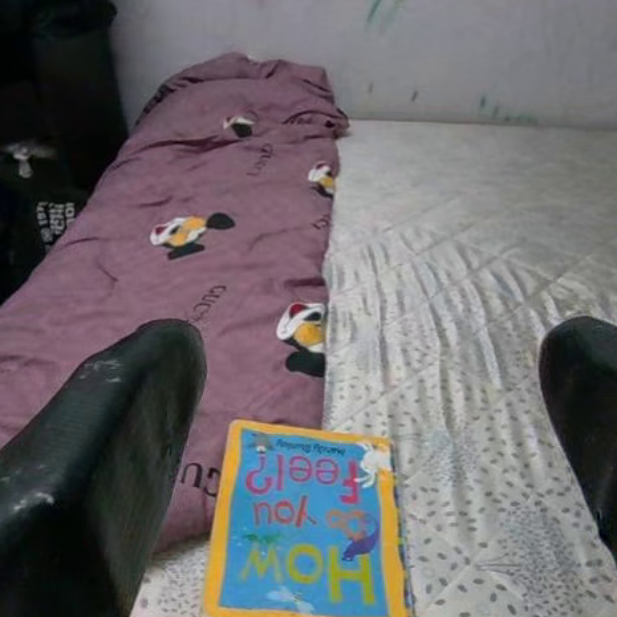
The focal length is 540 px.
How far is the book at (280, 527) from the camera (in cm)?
47.1
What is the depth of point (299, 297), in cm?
74.0
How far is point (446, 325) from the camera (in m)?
0.736
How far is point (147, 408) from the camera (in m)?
0.075
